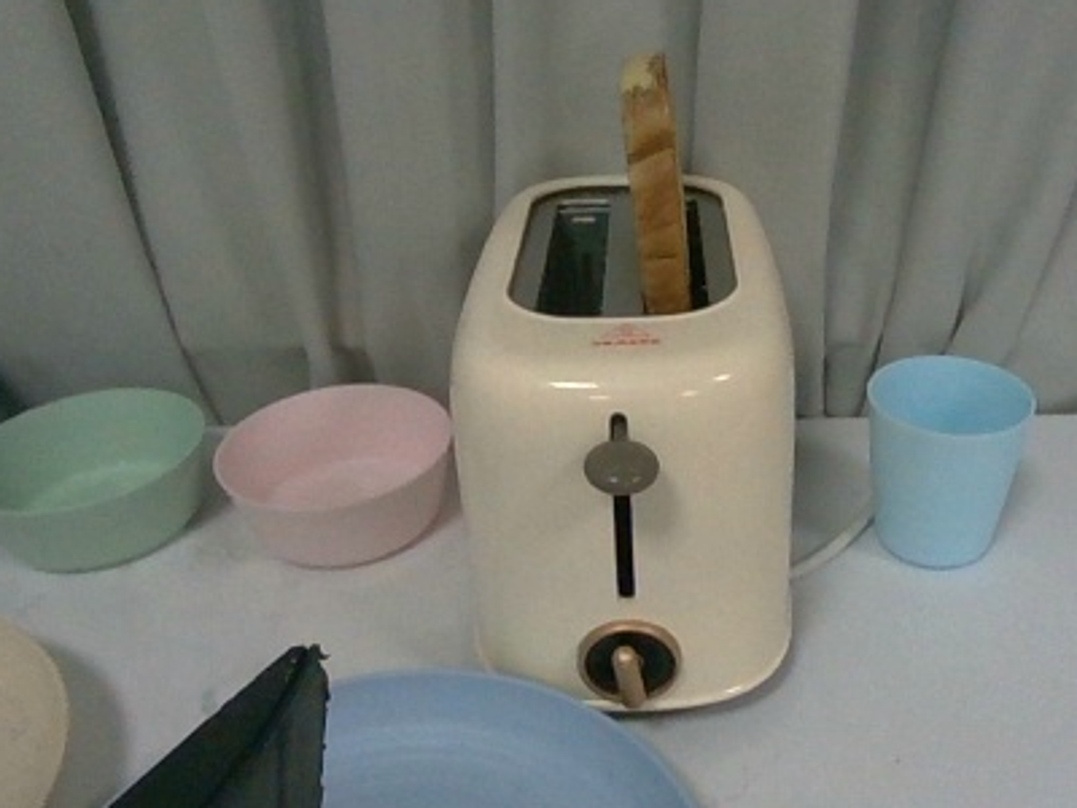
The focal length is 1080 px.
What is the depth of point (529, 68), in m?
0.488
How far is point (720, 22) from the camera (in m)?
0.479
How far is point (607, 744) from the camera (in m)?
0.401
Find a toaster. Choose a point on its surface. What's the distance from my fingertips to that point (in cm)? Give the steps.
Where the fingertips would meet: at (718, 652), depth ≈ 10.0 cm
Toaster: at (623, 437), depth ≈ 36.3 cm
Ahead = object depth - fingertip depth = 36.3 - 10.0 = 26.3 cm
Right of the fingertips ≈ -1.1 cm
Down from the fingertips ≈ -1.4 cm
Distance = √(ahead² + right² + down²) = √(26.3² + (-1.1)² + (-1.4)²) = 26.4 cm
